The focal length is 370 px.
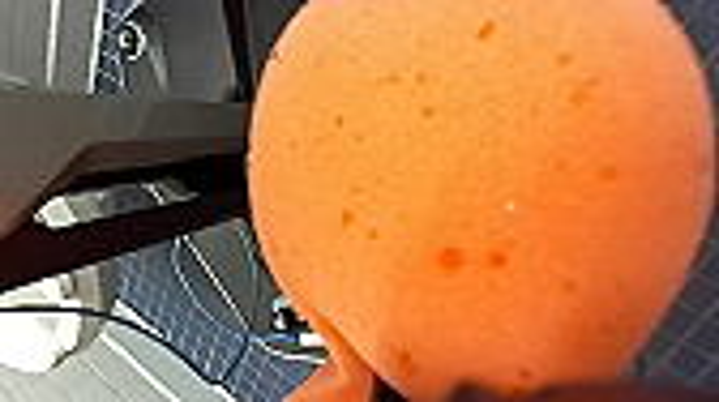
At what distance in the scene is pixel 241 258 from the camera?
507 millimetres

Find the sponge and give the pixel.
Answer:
(481, 194)

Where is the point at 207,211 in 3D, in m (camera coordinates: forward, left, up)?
(0.242, 0.092, -0.005)

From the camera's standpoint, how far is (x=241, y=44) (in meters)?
0.50

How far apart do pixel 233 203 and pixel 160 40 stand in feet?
1.30

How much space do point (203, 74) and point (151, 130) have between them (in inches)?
13.17

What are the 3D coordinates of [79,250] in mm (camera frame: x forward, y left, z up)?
(173, 126, -21)

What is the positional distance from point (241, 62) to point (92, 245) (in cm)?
37.8

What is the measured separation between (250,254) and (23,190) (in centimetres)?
35.0

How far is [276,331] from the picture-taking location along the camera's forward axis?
0.49 meters

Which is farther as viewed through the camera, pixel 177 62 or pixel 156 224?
pixel 177 62

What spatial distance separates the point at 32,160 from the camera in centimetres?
15.6

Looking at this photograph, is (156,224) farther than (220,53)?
No

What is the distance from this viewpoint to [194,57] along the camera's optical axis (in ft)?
1.65

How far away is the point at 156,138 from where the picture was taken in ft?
0.68

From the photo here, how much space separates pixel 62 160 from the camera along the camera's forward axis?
16.5 centimetres

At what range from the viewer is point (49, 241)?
163 mm

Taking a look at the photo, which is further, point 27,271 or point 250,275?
point 250,275
